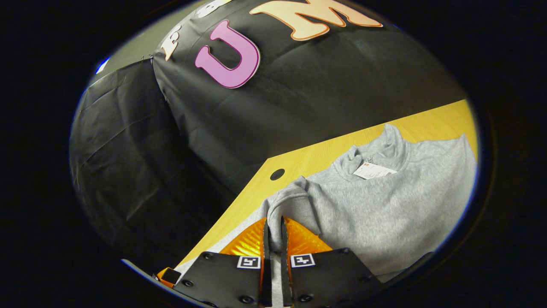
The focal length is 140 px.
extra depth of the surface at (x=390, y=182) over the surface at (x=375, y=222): 1.2 in
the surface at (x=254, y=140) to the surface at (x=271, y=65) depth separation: 9.5 in
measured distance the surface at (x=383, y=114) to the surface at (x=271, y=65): 15.0 in
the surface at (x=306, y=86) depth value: 13.6 in
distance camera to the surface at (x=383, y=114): 11.6 in
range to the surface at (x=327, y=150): 15.6 in
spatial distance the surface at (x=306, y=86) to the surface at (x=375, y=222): 15.8 in
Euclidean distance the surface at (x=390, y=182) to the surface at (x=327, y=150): 10.3 in
